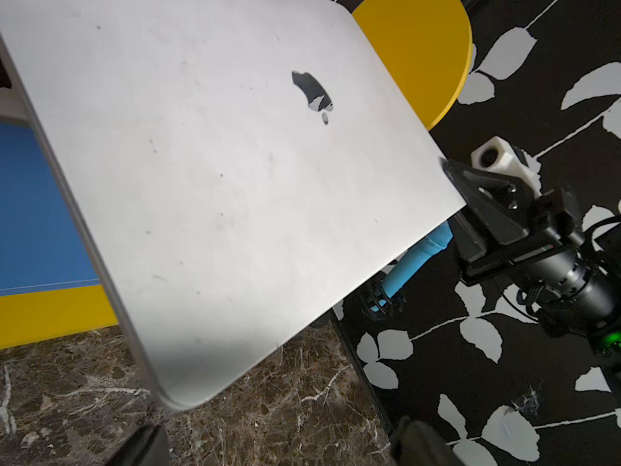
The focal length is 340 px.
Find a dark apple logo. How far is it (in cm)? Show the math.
Location: (319, 100)
Edges: (295, 71), (327, 112)
Apparent size = sqrt((327 - 295)^2 + (112 - 71)^2) = 52 px
Physical size ≈ 3.0 cm
Depth = focal length * physical size / apparent size = 340 * 3.0 / 52 = 19.6 cm
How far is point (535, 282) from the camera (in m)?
0.298
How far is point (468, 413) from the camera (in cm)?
73.0
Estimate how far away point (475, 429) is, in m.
0.723
